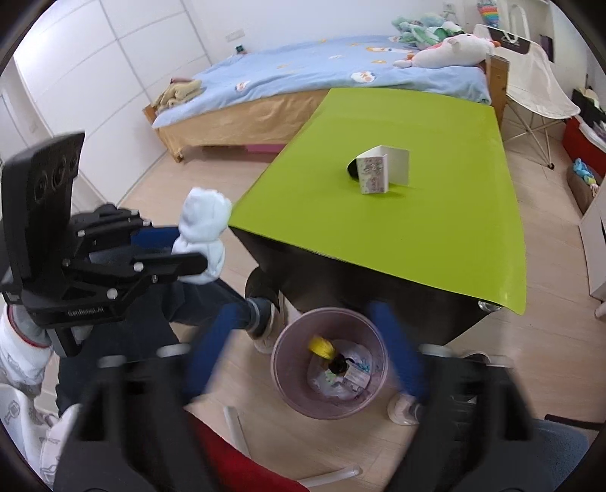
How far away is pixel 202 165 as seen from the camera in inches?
54.94

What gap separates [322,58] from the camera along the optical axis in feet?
3.029

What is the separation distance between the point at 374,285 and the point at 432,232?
4.00 inches

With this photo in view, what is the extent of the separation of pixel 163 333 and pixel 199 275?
0.205 m

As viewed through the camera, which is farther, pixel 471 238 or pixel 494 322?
pixel 494 322

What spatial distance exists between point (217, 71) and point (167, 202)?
1.063m

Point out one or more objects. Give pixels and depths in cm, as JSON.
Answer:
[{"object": "bed", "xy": [303, 76], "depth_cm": 68.1}, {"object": "bin", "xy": [280, 340], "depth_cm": 40.9}]

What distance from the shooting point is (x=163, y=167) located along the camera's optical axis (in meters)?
1.642

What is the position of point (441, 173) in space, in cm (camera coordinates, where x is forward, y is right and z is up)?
(31.0, 21.9, 11.3)

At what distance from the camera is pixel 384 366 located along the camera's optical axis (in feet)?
1.090

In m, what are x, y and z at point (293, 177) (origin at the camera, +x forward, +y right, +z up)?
(0.389, -0.016, 0.116)

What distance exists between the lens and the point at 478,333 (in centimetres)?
46.4

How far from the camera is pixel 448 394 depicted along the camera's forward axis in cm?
5.2

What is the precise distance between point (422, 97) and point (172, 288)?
71.4 centimetres

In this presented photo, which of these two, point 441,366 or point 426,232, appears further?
point 426,232

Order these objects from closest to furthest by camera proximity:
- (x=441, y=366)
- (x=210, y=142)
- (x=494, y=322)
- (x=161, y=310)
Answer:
(x=441, y=366)
(x=161, y=310)
(x=494, y=322)
(x=210, y=142)

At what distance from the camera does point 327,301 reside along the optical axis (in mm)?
457

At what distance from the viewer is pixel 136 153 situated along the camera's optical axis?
1552 millimetres
